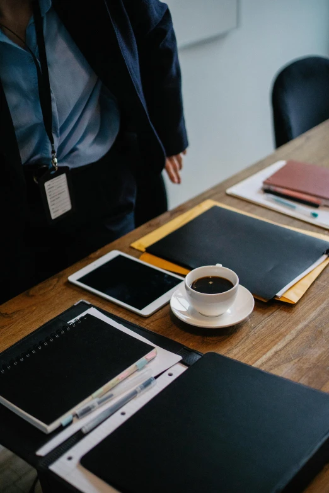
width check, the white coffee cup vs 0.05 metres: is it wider yes
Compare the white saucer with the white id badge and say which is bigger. the white saucer
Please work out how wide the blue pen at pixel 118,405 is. 0.01 metres
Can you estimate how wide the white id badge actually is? 0.06 metres
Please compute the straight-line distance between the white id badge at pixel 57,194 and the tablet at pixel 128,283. 0.31 metres
